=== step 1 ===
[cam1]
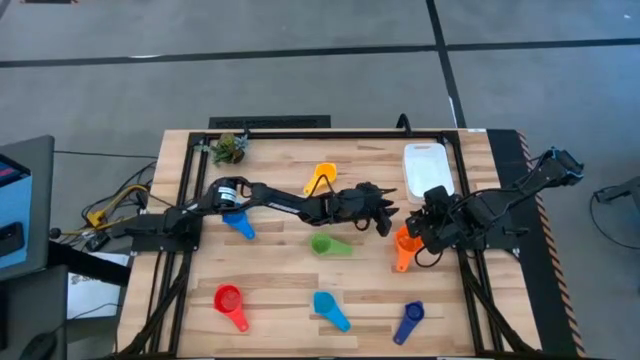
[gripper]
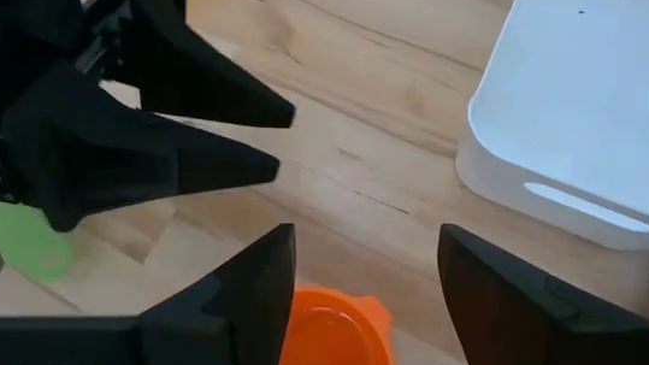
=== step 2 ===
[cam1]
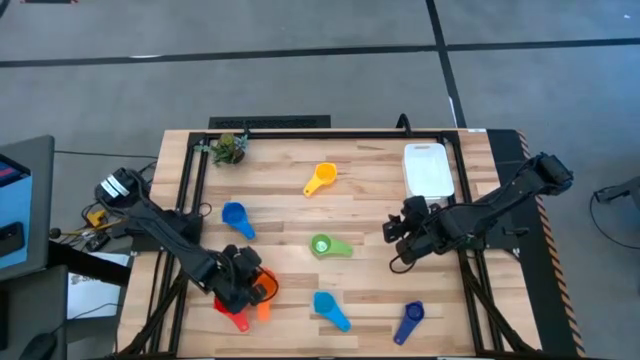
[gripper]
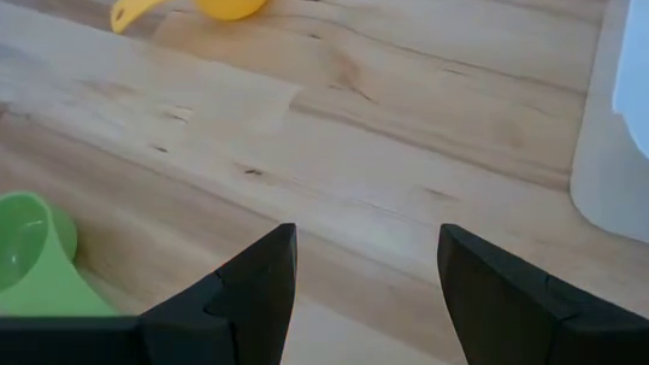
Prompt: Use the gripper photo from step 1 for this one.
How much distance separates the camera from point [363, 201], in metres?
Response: about 0.261 m

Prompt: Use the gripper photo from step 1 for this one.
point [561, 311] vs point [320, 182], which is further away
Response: point [320, 182]

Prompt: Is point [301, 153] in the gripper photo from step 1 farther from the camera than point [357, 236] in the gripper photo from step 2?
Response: yes

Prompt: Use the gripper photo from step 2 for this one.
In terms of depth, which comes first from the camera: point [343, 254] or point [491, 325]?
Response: point [491, 325]

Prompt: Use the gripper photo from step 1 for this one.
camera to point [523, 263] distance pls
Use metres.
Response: about 0.080 m

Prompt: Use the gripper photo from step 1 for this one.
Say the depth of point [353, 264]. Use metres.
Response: about 0.250 m

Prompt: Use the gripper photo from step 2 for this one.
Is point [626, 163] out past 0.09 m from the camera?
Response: yes

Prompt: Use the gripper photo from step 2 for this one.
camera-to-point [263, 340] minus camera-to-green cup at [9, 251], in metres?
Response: about -0.190 m

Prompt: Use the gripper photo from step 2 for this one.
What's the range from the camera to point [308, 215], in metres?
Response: about 0.248 m

